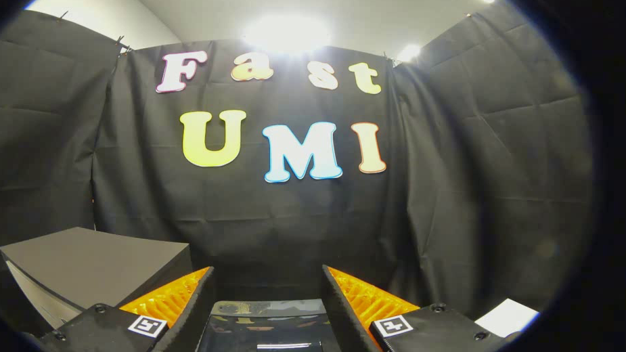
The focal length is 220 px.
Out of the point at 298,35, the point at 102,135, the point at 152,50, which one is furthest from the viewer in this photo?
the point at 298,35

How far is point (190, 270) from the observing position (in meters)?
0.38

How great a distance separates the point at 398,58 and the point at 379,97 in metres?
0.68

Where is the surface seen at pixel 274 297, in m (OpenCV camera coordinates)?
(-0.162, 0.678, 0.918)

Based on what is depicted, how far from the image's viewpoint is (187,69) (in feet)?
3.12

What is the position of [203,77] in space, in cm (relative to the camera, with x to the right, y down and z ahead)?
(-56.3, -62.5, 98.3)

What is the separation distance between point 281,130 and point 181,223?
2.245 ft

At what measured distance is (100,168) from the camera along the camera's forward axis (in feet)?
2.26

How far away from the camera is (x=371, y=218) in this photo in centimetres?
108.2

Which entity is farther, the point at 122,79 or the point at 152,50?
the point at 152,50

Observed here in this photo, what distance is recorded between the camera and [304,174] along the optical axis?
1.01 metres

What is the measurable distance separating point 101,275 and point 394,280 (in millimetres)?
1299

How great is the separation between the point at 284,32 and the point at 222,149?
2.33m

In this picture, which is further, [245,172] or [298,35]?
[298,35]

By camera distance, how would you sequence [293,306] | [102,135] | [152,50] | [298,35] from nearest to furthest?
1. [293,306]
2. [102,135]
3. [152,50]
4. [298,35]

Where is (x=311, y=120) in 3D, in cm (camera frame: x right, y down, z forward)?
(0.0, -31.4, 106.1)

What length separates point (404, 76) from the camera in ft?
3.94

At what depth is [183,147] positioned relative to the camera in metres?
0.91

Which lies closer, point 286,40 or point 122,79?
point 122,79

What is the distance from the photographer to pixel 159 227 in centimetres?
82.1

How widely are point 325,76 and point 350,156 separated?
0.54 meters

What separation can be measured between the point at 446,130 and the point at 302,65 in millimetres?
870

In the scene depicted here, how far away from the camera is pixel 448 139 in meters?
0.91
